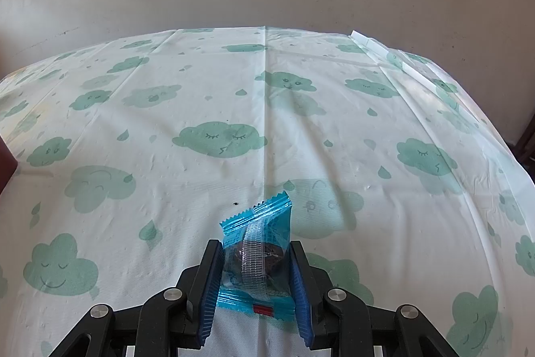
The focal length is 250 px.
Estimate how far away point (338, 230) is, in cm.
13.9
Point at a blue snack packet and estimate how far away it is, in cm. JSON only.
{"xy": [254, 284], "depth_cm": 9.7}
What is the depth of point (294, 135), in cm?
19.3
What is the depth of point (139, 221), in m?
0.14
